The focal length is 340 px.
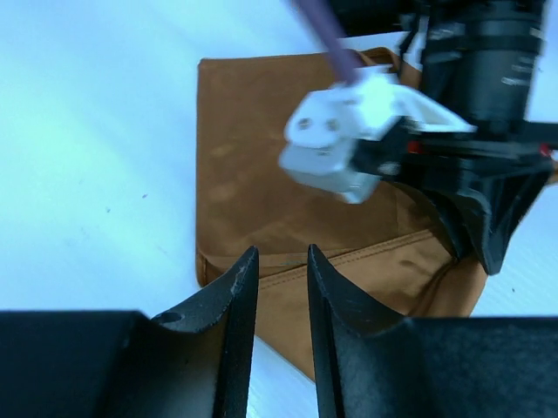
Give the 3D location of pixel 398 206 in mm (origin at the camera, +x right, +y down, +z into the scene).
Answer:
(89, -3, 266)

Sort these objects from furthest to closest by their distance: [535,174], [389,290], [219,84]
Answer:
[219,84] > [389,290] > [535,174]

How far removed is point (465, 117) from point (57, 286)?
11.22 inches

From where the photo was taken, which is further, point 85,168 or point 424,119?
point 85,168

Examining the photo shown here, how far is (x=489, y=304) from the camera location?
0.804 ft

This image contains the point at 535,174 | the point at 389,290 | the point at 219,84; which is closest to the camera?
the point at 535,174

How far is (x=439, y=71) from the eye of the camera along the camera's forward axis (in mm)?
173

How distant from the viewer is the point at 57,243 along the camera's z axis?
259 mm

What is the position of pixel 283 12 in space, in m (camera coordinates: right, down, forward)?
(0.000, -0.201, 0.344)

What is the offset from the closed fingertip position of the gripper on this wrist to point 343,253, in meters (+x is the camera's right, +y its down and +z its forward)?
(0.045, 0.013, 0.104)

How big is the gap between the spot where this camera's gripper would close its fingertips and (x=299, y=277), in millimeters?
104

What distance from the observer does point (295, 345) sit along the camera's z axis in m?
0.235

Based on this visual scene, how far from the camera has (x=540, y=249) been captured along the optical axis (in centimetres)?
26.0

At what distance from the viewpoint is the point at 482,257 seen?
0.708 feet

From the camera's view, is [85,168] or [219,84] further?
[219,84]

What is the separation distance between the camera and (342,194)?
14.1 cm

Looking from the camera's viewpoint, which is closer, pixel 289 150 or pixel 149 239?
pixel 289 150

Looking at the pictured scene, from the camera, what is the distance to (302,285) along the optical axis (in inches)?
9.74

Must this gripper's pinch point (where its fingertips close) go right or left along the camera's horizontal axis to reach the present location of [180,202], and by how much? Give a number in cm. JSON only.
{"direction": "left", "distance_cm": 8.1}

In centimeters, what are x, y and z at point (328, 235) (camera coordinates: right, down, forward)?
(3.4, 1.9, 25.9)

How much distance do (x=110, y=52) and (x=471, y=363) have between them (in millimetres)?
385

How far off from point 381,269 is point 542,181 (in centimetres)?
11.3

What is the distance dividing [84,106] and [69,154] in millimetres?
49

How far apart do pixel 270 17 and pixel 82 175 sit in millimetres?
234

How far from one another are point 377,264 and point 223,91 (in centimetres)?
19.9

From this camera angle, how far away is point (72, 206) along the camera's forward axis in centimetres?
27.0

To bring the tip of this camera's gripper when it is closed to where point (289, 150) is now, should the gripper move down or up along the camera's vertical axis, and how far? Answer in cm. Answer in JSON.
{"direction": "up", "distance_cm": 4.5}
